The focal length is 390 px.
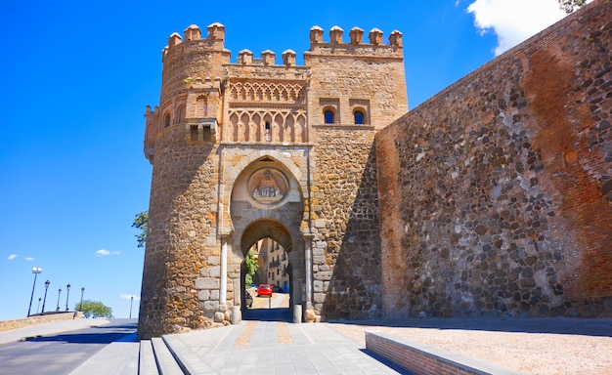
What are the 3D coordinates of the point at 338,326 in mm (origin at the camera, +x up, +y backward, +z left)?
(-3825, -10688, -899)

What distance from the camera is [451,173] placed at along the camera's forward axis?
35.6 feet

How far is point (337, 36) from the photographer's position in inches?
597

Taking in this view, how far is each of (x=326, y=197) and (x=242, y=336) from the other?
18.7 ft

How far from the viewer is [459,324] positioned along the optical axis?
8523mm

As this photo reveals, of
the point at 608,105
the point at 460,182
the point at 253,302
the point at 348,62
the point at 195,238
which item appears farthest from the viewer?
the point at 253,302

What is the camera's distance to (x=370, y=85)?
587 inches

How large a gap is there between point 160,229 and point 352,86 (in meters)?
8.62

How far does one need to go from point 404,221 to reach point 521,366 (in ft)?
27.4

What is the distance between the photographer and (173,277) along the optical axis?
12164 mm

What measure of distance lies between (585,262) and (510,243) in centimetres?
162

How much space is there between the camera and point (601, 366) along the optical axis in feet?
13.0

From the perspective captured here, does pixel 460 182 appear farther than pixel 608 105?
Yes

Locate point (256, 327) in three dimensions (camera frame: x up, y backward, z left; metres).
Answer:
(-3.97, -11.02, 1.40)

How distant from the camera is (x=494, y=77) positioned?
10031 millimetres

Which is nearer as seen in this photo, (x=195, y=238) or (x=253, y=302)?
(x=195, y=238)

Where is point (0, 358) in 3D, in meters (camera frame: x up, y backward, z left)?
(-4.25, -9.64, 7.57)

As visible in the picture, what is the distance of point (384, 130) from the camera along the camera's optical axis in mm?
13938

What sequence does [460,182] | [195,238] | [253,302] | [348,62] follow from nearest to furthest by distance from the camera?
1. [460,182]
2. [195,238]
3. [348,62]
4. [253,302]

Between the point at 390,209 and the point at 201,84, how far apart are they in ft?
25.4

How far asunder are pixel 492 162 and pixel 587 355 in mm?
5941

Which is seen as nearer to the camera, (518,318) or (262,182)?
(518,318)

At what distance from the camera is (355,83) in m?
14.9
